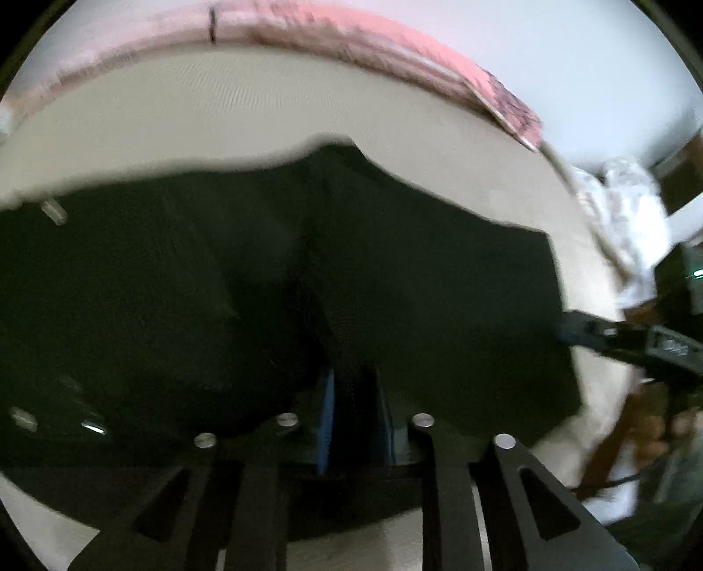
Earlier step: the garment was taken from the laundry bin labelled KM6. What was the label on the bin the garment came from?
KM6

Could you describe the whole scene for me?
A large piece of dark fabric, which looks like a garment, is spread over a pale cream surface, with black gripper fingers reaching over it from the bottom. A folded pink cloth lies along the far edge, and another black device reaches in from the right. Near it is some crumpled whitish material.

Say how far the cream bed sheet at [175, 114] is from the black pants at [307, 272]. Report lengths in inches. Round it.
9

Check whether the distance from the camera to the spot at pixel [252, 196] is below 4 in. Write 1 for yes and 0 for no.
0

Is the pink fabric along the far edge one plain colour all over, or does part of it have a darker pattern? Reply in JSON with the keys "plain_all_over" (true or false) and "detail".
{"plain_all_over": false, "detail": "one end has a darker mottled pattern"}

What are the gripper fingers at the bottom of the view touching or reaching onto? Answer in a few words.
Dark, black-looking fabric

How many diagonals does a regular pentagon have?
A regular pentagon has five diagonals.

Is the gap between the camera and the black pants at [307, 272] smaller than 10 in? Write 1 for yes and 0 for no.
1

